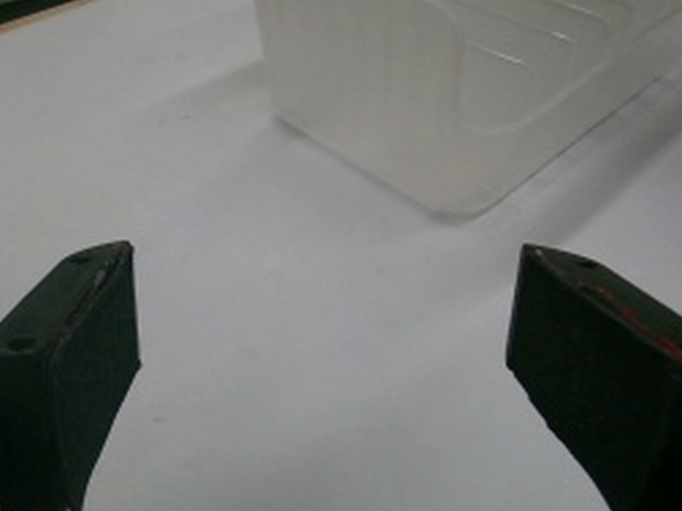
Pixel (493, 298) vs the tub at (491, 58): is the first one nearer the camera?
yep
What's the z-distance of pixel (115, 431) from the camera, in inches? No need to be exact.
roughly 7 in
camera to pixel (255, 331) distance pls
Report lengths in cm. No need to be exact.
roughly 21 cm
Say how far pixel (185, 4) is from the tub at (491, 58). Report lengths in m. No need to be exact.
roughly 0.22 m
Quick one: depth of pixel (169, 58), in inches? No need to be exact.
roughly 14 in
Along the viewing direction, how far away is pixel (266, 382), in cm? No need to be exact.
roughly 20 cm
